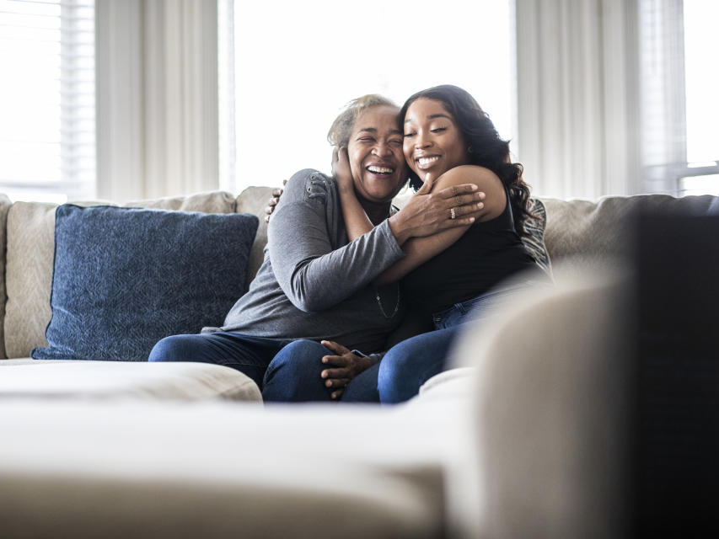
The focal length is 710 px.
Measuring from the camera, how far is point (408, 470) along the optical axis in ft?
1.53

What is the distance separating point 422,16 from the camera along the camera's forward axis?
3453 mm

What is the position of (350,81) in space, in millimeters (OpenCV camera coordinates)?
(-46, -925, 3474)

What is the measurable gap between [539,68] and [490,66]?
0.23 meters

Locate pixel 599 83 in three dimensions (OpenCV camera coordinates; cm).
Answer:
(113, -87, 333)

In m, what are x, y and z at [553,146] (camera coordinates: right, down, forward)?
(0.91, -0.58, 3.34)

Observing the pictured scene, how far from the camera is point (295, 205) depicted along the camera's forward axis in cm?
169

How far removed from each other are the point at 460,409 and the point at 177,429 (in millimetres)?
207

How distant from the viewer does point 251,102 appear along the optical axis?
11.4 ft

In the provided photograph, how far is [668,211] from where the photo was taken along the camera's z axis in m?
0.48

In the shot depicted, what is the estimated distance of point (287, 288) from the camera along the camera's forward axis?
159cm

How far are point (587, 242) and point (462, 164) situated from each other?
0.48 meters

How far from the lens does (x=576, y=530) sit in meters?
0.44

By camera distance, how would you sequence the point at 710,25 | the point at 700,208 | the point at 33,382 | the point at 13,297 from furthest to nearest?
1. the point at 710,25
2. the point at 13,297
3. the point at 700,208
4. the point at 33,382

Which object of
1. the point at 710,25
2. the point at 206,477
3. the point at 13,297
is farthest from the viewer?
the point at 710,25

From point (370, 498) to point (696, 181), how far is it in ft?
10.5

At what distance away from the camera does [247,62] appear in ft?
11.3

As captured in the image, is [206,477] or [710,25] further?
[710,25]

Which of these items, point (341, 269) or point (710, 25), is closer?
point (341, 269)

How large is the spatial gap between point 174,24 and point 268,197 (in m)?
1.64

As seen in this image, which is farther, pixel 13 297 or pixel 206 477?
pixel 13 297

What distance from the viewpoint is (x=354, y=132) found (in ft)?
5.99

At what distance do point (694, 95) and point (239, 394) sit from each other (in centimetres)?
298
